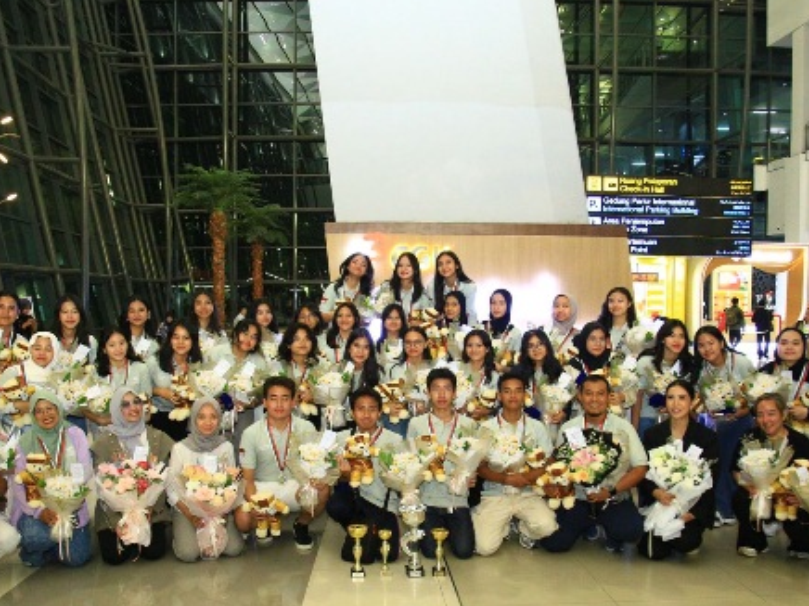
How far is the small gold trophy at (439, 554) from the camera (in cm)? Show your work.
Edges: (439, 527), (439, 576)
True size ≈ 29.1 cm
Size in pixels = 576 − 527 = 49 px
Focal length ≈ 760 px
Depth = focal length × true size ÷ size in pixels = 760 × 29.1 ÷ 49 = 451.3 cm
